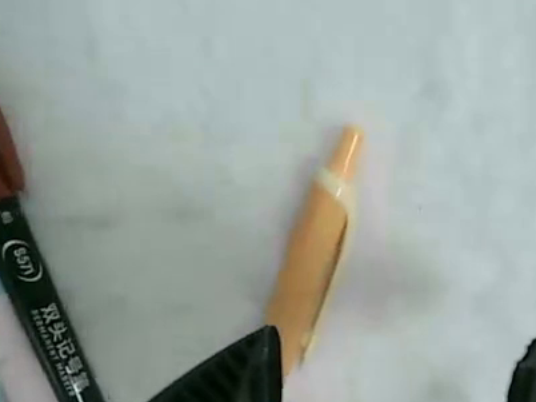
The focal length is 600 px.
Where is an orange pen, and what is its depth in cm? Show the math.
Location: (312, 251)
Edge pixels: (288, 242), (341, 260)
Apparent size = sqrt((341 - 288)^2 + (260 - 242)^2) = 56 px
Actual size ≈ 1.5 cm
Depth = focal length * actual size / apparent size = 600 * 1.5 / 56 = 16.1 cm
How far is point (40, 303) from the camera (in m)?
0.166
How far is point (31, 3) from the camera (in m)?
0.150
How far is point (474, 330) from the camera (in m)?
0.161
